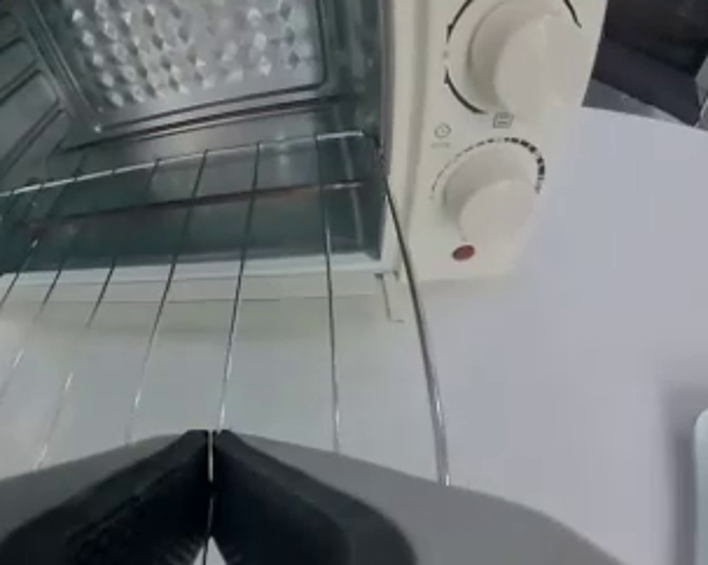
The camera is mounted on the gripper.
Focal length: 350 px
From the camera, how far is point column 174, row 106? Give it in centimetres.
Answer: That's 33.2 cm.
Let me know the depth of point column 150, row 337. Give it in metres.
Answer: 0.204 m from the camera.
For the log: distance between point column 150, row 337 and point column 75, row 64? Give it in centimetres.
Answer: Estimated: 33.2 cm.
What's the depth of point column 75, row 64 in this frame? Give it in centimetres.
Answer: About 25.9 cm from the camera.
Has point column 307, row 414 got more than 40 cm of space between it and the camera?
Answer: nope
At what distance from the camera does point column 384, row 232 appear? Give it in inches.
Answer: That's 7.9 in.
